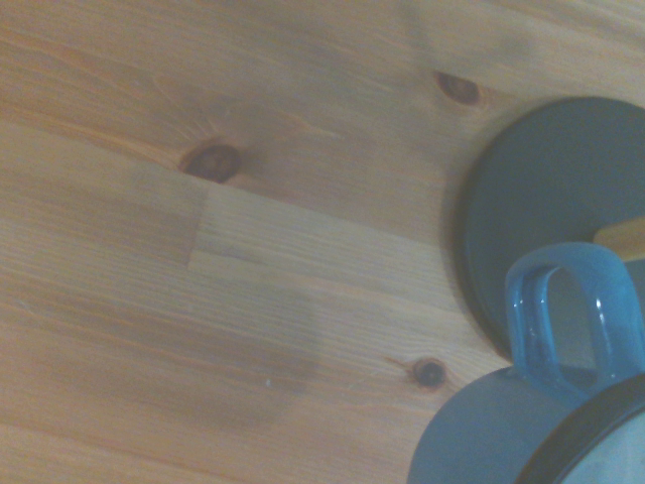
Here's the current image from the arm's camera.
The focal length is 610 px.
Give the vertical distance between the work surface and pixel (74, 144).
It's 0 mm up.
